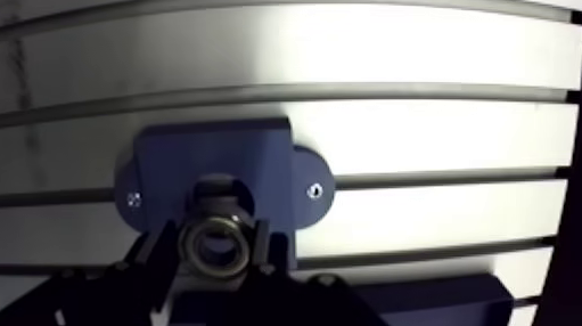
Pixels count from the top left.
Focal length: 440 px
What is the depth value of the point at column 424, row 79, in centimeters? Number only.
22

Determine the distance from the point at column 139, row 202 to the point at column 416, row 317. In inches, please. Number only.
7

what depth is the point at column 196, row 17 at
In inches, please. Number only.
8

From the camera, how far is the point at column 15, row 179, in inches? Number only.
9

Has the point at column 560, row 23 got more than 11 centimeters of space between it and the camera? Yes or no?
yes

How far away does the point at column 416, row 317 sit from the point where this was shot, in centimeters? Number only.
26

